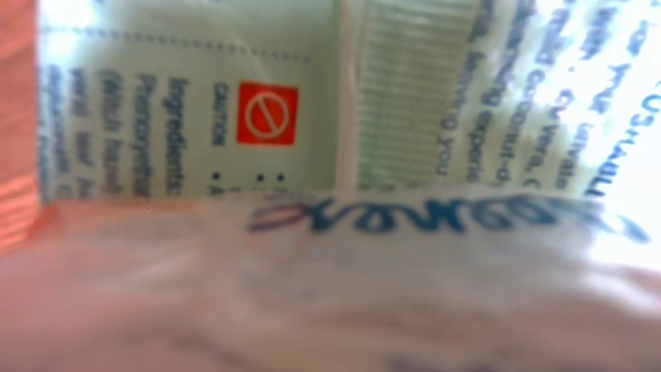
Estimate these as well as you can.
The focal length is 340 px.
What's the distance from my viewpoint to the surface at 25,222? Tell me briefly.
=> It's 20.0 centimetres away.
